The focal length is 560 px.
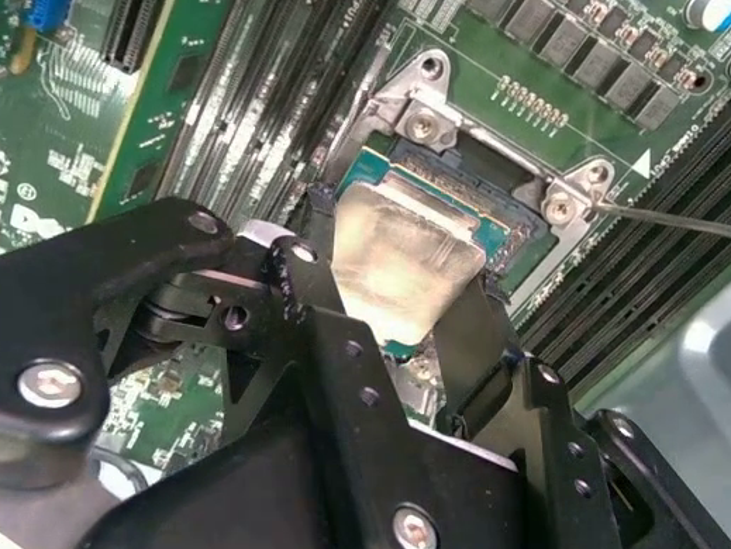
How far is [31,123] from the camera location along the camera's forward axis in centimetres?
15.0

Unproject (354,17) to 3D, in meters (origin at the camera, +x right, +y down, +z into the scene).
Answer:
(-0.003, -0.061, 0.135)

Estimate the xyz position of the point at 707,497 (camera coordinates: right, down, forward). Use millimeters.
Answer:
(96, 63, 155)

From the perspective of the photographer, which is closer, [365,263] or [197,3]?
[197,3]

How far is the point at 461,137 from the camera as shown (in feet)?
0.492

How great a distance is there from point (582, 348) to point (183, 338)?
140 mm

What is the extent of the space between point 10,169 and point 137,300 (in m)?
0.102

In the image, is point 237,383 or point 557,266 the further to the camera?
point 557,266

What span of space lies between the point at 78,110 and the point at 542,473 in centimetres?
14.3

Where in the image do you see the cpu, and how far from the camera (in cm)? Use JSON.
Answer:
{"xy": [397, 261], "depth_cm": 14.7}

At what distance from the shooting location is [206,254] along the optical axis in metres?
0.099

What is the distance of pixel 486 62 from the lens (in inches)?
5.56

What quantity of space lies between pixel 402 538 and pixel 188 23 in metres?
0.105

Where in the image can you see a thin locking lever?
[700, 225]

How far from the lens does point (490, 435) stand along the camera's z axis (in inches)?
4.35

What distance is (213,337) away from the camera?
103mm

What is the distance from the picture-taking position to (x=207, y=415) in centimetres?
21.1

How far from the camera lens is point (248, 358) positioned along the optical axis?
0.350ft

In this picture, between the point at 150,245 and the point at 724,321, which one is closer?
the point at 150,245
